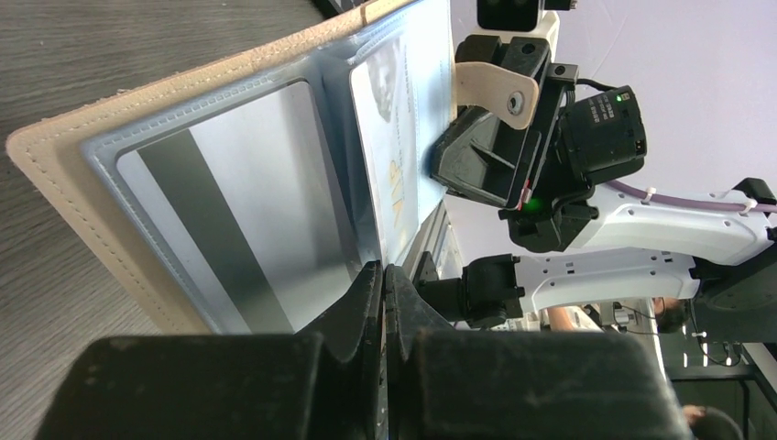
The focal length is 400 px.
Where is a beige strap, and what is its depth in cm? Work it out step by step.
Position in the image: (495, 89)
Opposite edges: (487, 110), (502, 68)
Span in pixels = sqrt((502 - 487)**2 + (110 - 68)**2) = 45 px
Actual span ~ 1.9 cm
Depth = focal length * actual span / span in pixels = 400 * 1.9 / 45 = 16.9 cm
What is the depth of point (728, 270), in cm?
40.8
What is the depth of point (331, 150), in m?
0.13
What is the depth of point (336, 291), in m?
0.15
